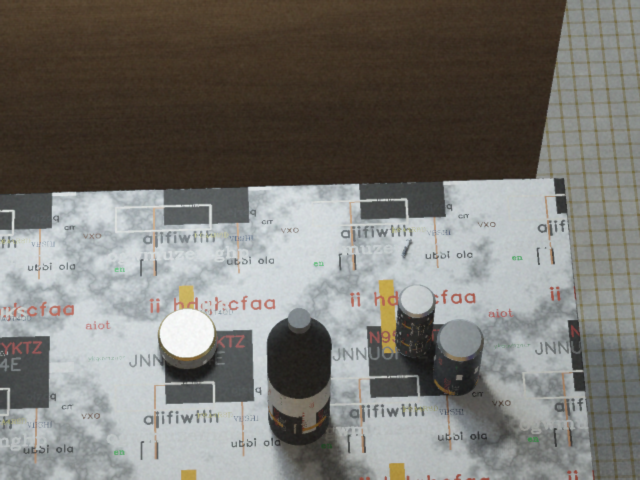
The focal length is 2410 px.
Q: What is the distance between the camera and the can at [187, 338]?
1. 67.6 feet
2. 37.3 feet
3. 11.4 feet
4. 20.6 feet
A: 3
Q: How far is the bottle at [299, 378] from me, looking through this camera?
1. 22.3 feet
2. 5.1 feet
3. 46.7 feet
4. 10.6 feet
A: 4
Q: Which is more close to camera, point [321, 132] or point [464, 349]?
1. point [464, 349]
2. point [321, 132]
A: 1
